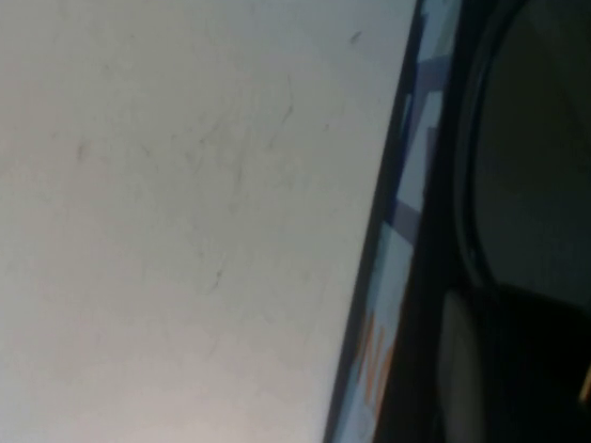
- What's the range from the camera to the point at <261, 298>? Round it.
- 18 centimetres
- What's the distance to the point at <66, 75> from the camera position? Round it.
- 17 centimetres
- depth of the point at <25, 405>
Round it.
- 18 centimetres
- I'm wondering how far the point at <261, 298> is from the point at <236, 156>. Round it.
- 4 centimetres
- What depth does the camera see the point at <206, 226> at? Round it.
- 18 centimetres
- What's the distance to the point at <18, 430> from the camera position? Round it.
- 18 centimetres
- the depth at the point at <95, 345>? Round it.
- 18 centimetres
